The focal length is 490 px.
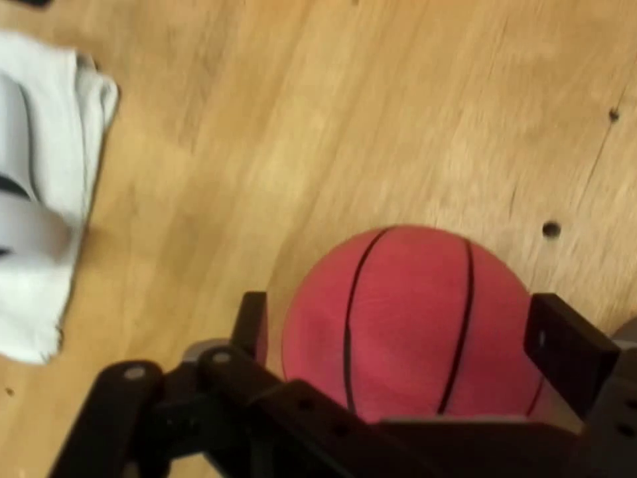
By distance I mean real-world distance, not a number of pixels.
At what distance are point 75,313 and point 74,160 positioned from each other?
0.103 metres

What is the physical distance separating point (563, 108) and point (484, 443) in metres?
0.244

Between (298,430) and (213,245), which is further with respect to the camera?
(213,245)

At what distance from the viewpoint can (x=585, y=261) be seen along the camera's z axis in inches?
10.72

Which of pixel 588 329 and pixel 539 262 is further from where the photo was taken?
pixel 539 262

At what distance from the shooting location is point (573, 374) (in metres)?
0.135

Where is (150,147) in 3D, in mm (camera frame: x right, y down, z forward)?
(-113, -62, 324)

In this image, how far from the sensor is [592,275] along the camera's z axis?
27.1 cm

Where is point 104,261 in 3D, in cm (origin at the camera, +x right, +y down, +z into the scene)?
(-14.5, 1.5, 32.6)

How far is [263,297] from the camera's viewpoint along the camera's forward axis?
5.97 inches

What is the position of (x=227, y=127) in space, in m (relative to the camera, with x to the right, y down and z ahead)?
(-0.059, -0.073, 0.315)

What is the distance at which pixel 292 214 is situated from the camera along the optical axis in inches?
11.96

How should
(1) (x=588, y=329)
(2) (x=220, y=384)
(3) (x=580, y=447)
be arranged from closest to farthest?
(3) (x=580, y=447)
(2) (x=220, y=384)
(1) (x=588, y=329)

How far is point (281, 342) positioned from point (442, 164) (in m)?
0.145

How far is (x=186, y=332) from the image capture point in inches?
12.29

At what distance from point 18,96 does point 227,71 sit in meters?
0.142

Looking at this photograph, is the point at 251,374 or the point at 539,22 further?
the point at 539,22

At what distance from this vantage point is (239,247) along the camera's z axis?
309 mm

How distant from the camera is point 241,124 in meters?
0.313

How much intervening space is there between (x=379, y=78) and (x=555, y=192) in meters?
0.122

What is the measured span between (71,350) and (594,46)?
374 millimetres

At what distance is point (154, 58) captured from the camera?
1.073 ft

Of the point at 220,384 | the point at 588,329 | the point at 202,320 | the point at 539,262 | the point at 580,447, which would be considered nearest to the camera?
the point at 580,447
